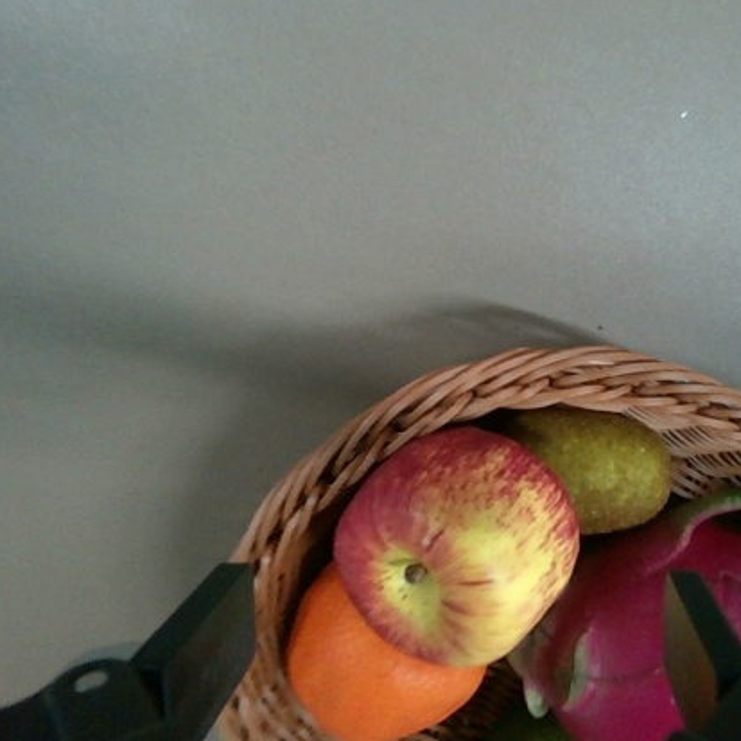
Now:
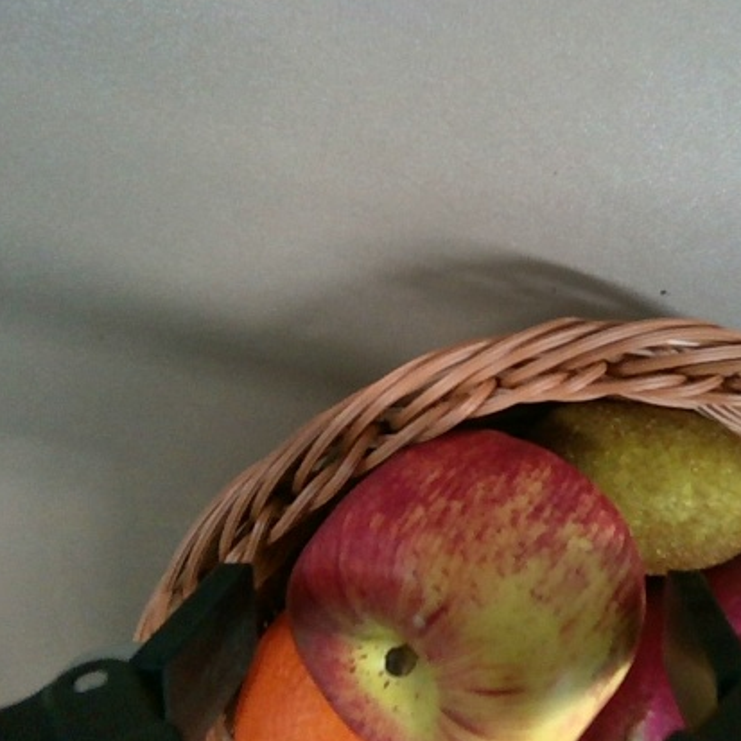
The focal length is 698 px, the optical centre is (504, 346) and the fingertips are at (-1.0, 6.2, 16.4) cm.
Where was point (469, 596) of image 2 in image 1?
[457, 523]
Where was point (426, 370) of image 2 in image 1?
[423, 387]
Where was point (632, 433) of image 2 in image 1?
[571, 428]
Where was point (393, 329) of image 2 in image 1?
[397, 360]
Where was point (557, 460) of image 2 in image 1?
[515, 443]
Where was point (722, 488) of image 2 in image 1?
[636, 466]
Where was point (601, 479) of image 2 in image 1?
[550, 461]
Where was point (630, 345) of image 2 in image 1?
[564, 365]
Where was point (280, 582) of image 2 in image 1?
[325, 540]
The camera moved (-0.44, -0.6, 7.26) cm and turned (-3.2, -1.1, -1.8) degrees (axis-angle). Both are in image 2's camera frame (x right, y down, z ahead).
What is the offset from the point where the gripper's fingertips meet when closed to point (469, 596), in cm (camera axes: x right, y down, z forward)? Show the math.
Same point in image 1: (457, 523)
Lens distortion: small
Without the rotation = (457, 523) rotated by (3.2, 1.1, 1.8) degrees = (466, 481)
Disparity in y = 481 - 596 = -115 px
Pixels from centre = 481 - 346 = 135 px
Depth = (focal length · move down - pixels from centre · move ahead) / disparity = (698 · (-0.6) - 135 · 7.26) / (-115) = (-418.8 - 980.1) / (-115) = -1398.9 / (-115) = 12.2 cm
Right of the camera = (x - centre x) · depth / focal length = (469 - 504) · 12.2 / 698 = -0.6 cm
Down from the camera = (y - centre y) · depth / focal length = (596 - 346) · 12.2 / 698 = 4.4 cm
Offset = (right, down, depth) - fingertips = (-0.6, 4.4, 12.2) - (-1.0, 6.2, 16.4) = (0.4, -1.8, -4.2) cm
Is that point where the fingertips would close? no
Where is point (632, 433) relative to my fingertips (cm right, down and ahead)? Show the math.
Same point in image 1: (571, 428)
Lens distortion: small
Without the rotation = (571, 428) rotated by (3.2, 1.1, 1.8) degrees = (582, 391)
Disparity in x = 582 - 632 = -50 px
Pixels from centre = 582 - 504 = 78 px
Depth = (focal length · move right - pixels from centre · move ahead) / disparity = (698 · (-0.44) - 78 · 7.26) / (-50) = (-307.12 - 566.28) / (-50) = -873.4 / (-50) = 17.5 cm
Right of the camera = (x - centre x) · depth / focal length = (632 - 504) · 17.5 / 698 = 3.2 cm
Down from the camera = (y - centre y) · depth / focal length = (433 - 346) · 17.5 / 698 = 2.2 cm
Offset = (right, down, depth) - fingertips = (3.2, 2.2, 17.5) - (-1.0, 6.2, 16.4) = (4.2, -4.0, 1.1) cm
Is that point where the fingertips would close? no
